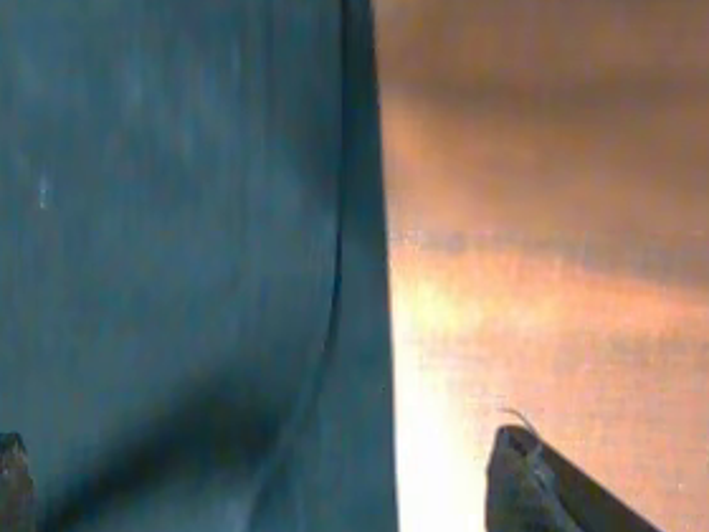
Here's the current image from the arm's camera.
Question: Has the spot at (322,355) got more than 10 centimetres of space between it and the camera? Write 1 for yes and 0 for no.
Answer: 1

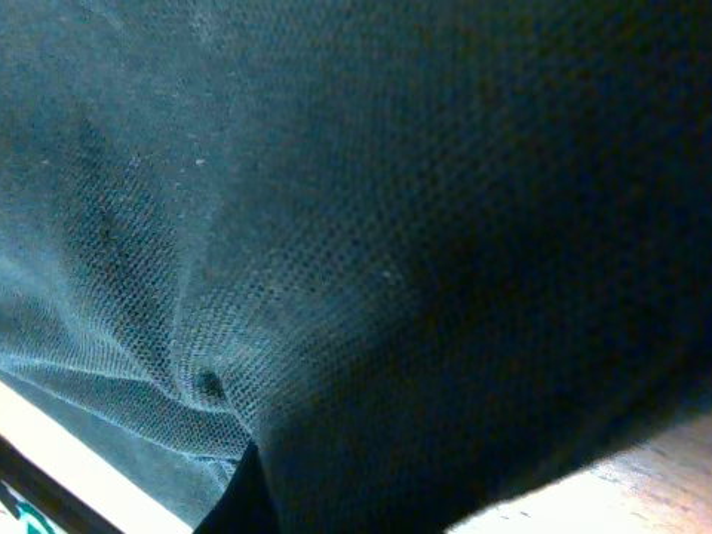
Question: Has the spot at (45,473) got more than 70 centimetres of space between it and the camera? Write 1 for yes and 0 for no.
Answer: 0

